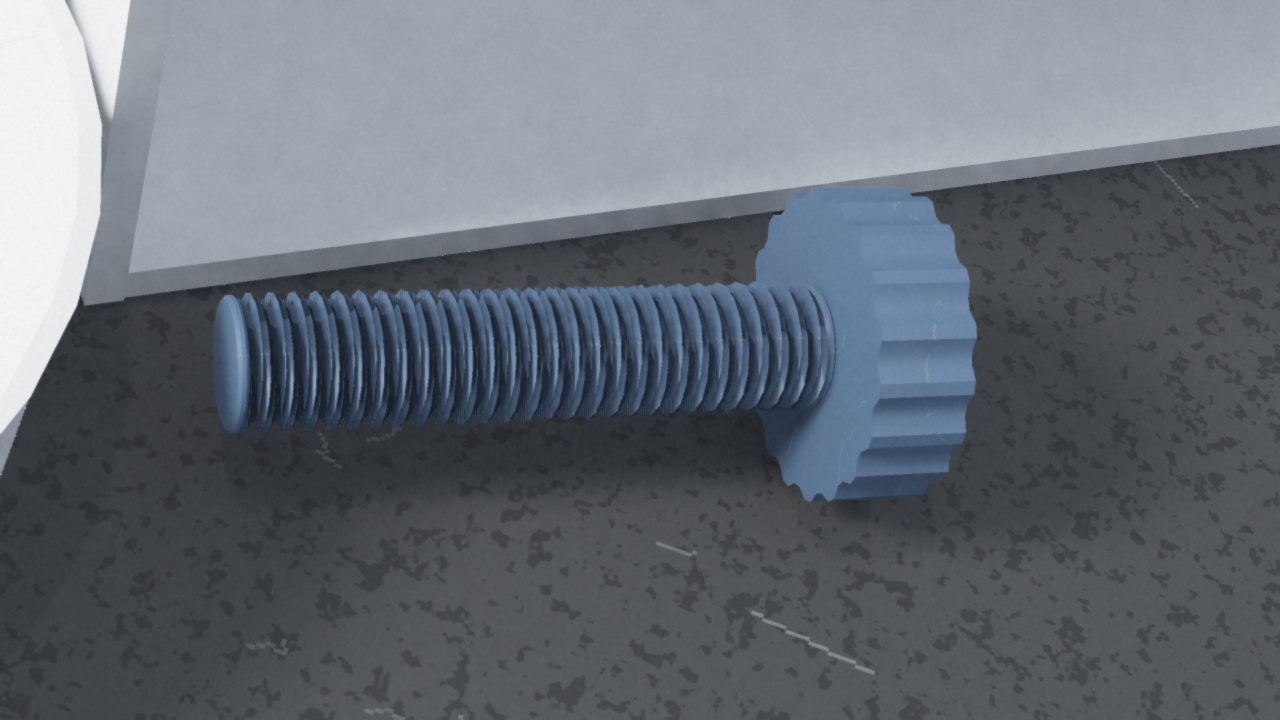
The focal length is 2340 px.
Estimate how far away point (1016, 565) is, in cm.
37.3
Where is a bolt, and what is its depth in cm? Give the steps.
Location: (793, 343)
Endpoints: (213, 344), (974, 344)
Apparent size = 974 - 213 = 761 px
True size ≈ 10.9 cm
Distance from the camera = focal length · true size / apparent size = 2340 · 10.9 / 761 = 33.5 cm
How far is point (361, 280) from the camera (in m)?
0.371
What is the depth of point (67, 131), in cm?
31.9
